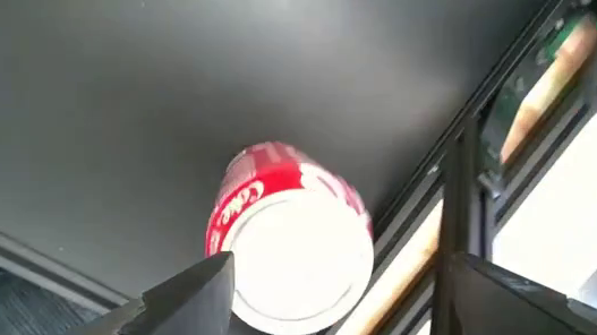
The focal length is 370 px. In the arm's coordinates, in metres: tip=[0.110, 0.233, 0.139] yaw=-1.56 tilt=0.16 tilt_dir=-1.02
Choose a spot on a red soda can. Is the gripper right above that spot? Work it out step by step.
Red soda can: at (296, 255)
Going straight down, the gripper lands at: (328, 241)
Offset right in the picture: about -0.011 m
Offset up in the picture: about -0.005 m
Picture right, in the arm's axes = (cos(yaw), sin(yaw)) = (cos(-1.56), sin(-1.56)) = (0.011, -1.000)
Picture up, in the arm's axes = (-sin(yaw), cos(yaw)) = (1.000, 0.011)
Move = offset right * picture right + offset up * picture up = -0.011 * (0.011, -1.000) + (-0.005) * (1.000, 0.011) = (-0.005, 0.011) m
Goal = tip + move = (0.110, 0.233) + (-0.005, 0.011) = (0.105, 0.244) m
Distance to move = sqrt((-0.005)^2 + 0.011^2) = 0.012 m
Lined up (within 0.02 m)? 0.012 < 0.02, so yes
